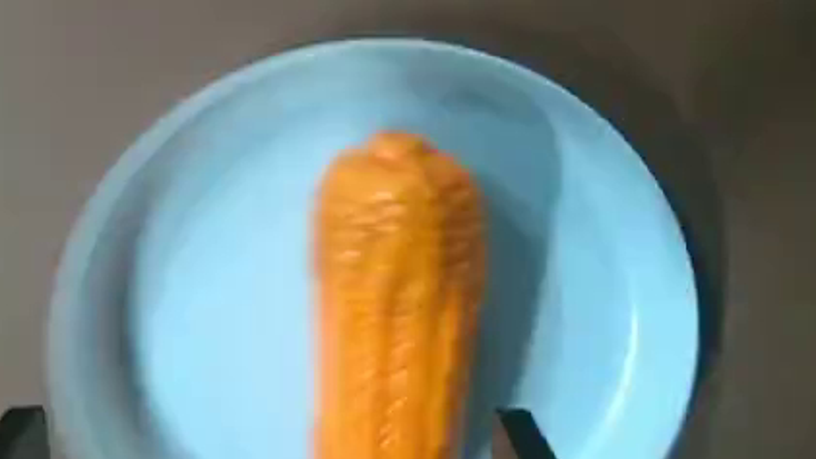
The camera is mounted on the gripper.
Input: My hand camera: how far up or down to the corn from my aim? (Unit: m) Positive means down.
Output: -0.006
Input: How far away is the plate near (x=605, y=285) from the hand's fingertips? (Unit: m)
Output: 0.113
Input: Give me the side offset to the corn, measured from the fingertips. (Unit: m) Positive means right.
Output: 0.027
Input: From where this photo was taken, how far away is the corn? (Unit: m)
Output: 0.178
